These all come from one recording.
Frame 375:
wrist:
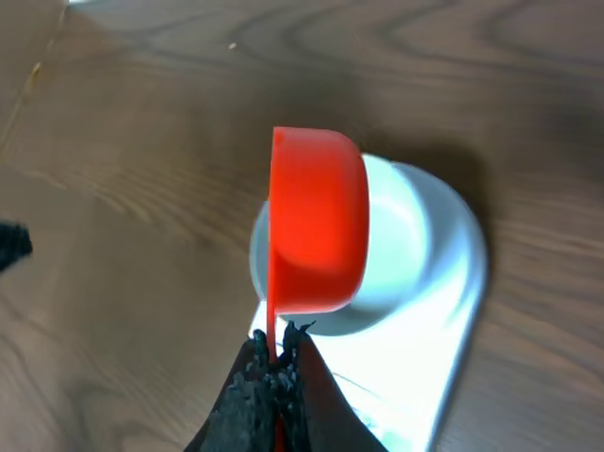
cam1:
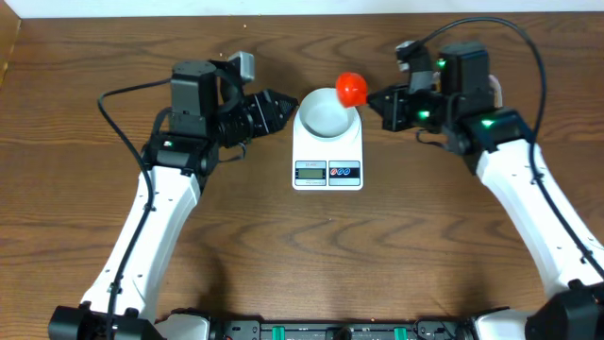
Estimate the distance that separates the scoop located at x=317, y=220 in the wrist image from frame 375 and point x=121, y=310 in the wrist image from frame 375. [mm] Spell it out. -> Four hundred twenty-nine millimetres
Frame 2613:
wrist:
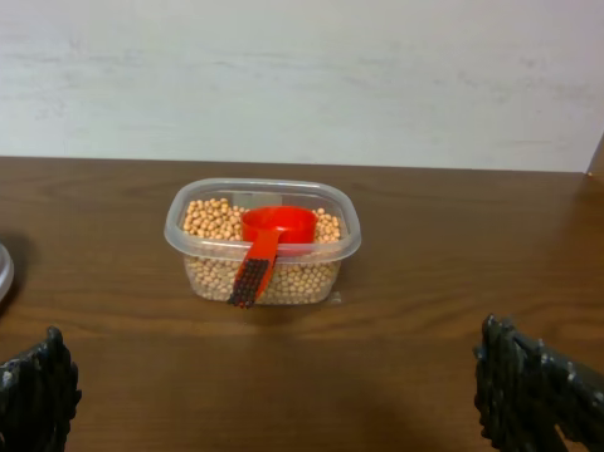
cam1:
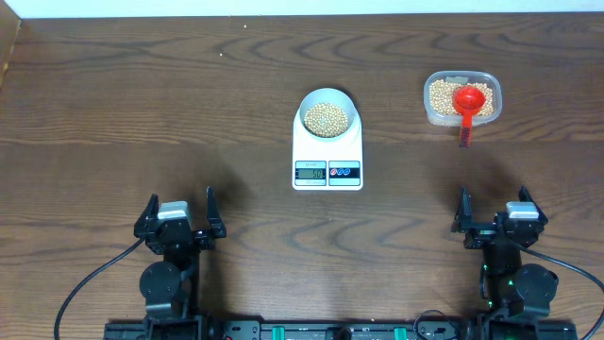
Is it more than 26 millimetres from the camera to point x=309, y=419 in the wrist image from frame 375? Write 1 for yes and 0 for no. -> 1
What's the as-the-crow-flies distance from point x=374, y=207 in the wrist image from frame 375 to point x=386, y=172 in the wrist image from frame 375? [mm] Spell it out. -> Forty-two millimetres
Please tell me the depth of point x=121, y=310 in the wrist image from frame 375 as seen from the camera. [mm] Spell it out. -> Four hundred fifty-two millimetres
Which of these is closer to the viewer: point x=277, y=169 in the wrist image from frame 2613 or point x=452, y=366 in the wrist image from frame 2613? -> Point x=452, y=366 in the wrist image from frame 2613
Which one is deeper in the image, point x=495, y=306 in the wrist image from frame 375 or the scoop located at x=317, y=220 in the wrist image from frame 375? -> Point x=495, y=306 in the wrist image from frame 375
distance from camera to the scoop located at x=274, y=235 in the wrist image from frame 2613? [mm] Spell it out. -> Three hundred twelve millimetres
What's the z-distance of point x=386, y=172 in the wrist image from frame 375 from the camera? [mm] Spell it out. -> Two hundred fifty-seven millimetres
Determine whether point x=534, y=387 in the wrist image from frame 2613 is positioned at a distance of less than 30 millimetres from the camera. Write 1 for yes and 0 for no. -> 0
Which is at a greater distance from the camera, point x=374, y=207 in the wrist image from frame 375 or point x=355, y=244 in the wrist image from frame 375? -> Point x=374, y=207 in the wrist image from frame 375
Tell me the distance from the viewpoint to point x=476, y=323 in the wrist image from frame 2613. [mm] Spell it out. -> Three hundred fifty-five millimetres
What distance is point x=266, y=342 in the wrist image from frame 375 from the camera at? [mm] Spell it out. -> Ninety-two millimetres
